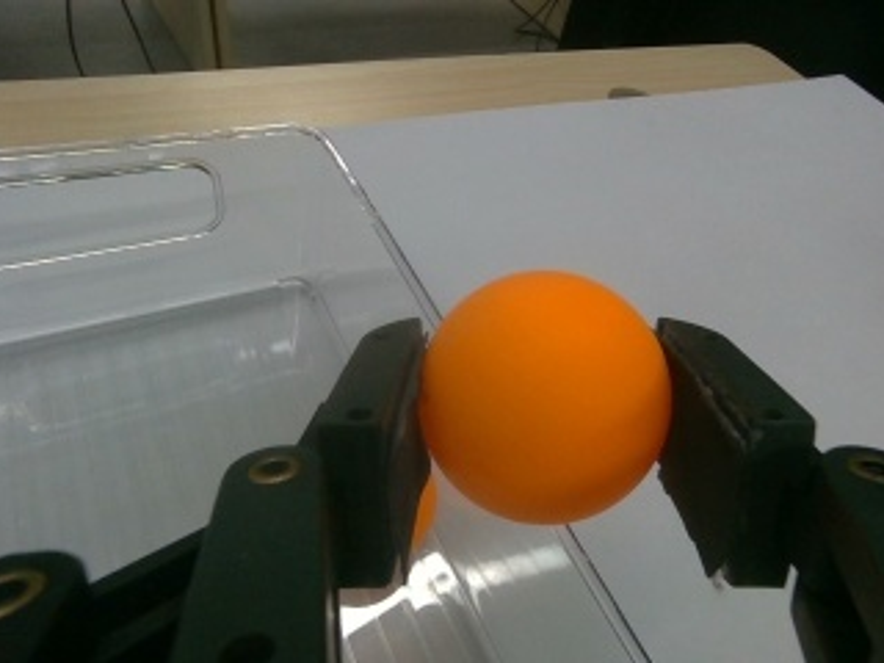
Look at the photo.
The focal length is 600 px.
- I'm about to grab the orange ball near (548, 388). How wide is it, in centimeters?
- Approximately 3.6 centimeters.
